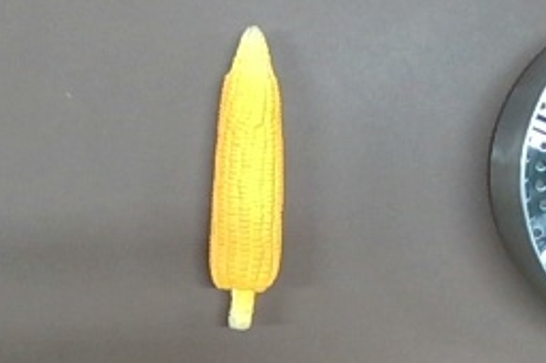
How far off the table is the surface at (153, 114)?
It's 0.0 in up.
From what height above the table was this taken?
It's 23.3 in up.
